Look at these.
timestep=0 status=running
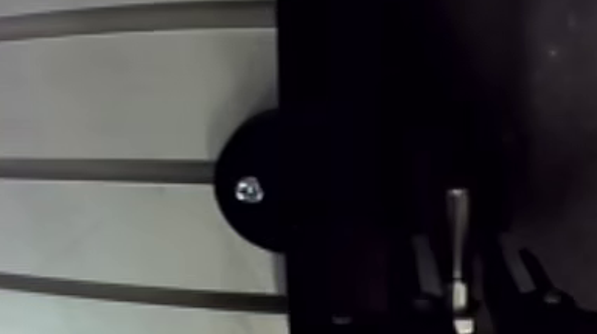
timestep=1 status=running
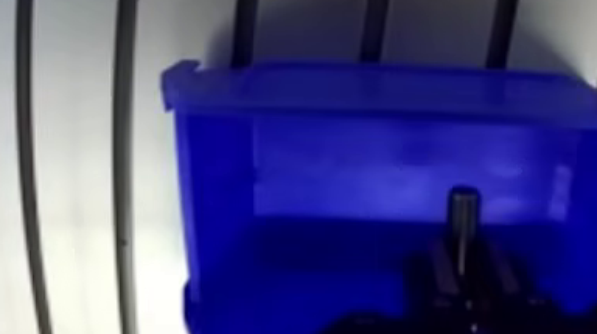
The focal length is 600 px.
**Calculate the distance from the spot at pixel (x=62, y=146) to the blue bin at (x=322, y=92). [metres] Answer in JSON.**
{"estimate_m": 0.135}

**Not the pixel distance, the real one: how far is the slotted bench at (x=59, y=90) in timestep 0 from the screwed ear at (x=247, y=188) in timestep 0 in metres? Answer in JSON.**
{"estimate_m": 0.070}

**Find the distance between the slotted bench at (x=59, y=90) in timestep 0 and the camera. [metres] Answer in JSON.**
{"estimate_m": 0.182}

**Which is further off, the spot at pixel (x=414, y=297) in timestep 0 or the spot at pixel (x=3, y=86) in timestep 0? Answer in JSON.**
{"estimate": "spot at pixel (x=3, y=86) in timestep 0"}

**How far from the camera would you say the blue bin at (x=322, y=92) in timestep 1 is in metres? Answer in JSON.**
{"estimate_m": 0.179}

